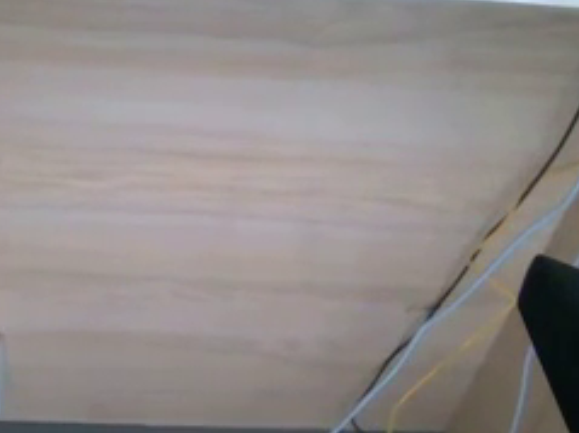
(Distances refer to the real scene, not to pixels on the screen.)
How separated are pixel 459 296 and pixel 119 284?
45.5 centimetres

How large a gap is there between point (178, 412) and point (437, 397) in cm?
40.1

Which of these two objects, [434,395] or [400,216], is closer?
[400,216]

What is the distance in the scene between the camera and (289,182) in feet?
3.236

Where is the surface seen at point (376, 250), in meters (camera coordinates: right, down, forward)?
(0.109, 0.046, 1.077)

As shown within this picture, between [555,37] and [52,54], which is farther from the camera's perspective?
[555,37]

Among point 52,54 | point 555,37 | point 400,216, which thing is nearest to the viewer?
point 52,54

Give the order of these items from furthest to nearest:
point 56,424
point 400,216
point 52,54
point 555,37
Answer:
1. point 56,424
2. point 400,216
3. point 555,37
4. point 52,54

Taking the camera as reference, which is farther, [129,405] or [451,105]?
[129,405]

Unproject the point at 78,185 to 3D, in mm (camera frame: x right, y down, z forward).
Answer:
(-246, -37, 941)

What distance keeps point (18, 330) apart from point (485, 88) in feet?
2.179

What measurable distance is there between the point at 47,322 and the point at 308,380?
15.90 inches

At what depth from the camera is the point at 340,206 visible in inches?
40.27

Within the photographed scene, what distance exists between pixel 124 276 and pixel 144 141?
211mm

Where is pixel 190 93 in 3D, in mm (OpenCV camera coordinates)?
(-108, -131, 891)

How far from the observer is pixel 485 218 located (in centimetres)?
106.6

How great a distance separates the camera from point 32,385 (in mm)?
1159

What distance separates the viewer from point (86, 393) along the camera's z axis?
118.3 cm

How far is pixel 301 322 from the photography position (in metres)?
1.145

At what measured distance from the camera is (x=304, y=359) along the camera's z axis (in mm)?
1198

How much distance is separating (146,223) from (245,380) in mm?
341

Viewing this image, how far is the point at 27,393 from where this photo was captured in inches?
45.87

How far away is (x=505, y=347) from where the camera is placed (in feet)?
3.885
